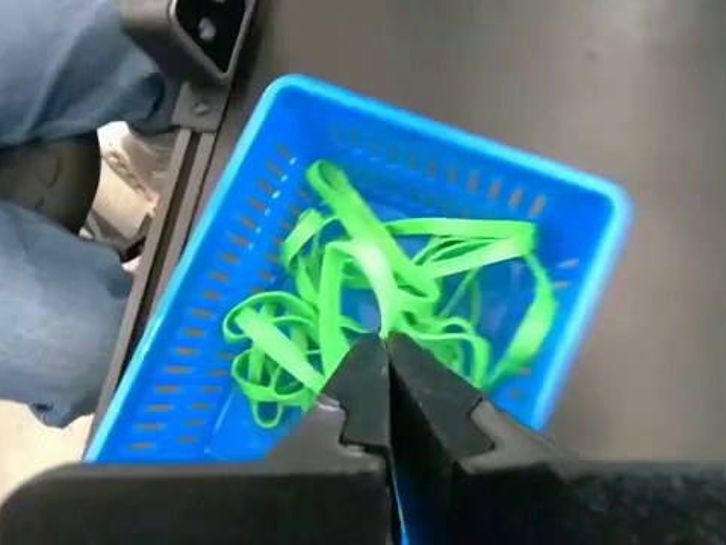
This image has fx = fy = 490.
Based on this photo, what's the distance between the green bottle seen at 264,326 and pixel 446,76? Can't see any green bottle
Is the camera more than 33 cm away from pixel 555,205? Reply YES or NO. NO
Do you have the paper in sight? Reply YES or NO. NO
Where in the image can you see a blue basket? 217,259
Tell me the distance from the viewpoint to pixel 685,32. Approx. 20 cm
